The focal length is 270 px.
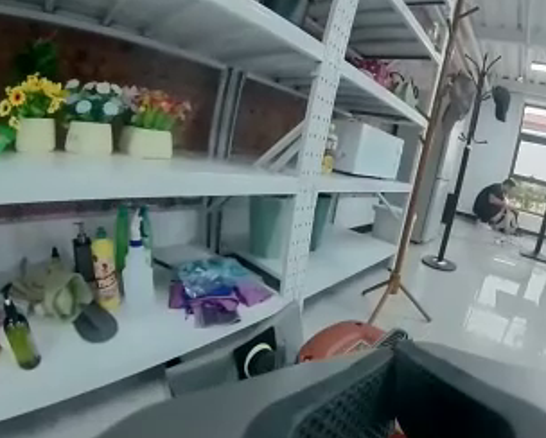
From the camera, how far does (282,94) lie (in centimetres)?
152.8

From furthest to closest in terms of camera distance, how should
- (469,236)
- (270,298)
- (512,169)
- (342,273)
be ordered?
(512,169), (469,236), (342,273), (270,298)

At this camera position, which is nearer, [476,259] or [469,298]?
[469,298]

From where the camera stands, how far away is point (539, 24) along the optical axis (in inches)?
66.91

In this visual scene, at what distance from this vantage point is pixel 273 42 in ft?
2.588

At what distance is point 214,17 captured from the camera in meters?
0.684

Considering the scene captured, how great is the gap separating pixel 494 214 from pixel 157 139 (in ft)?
15.866

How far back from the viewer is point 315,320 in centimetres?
116.0

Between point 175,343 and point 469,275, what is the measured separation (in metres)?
1.965

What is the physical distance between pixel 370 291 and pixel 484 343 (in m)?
0.665

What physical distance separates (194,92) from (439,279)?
1810 mm

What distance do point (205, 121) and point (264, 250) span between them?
65.7 centimetres

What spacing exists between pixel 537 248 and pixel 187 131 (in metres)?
3.629

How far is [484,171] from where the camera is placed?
3.812 metres

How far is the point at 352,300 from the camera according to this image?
1332 millimetres

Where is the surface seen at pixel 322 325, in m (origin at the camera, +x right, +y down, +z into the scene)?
(0.187, 0.456, 1.121)

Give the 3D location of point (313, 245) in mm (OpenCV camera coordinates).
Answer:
(199, 133, 1399)

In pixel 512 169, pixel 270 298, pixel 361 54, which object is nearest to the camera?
pixel 270 298

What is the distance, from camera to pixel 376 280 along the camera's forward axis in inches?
61.34

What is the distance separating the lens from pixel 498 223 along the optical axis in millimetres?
3488

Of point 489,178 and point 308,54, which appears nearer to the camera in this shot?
point 308,54

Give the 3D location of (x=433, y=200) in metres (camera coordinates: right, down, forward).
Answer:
(1.429, -0.178, 2.168)
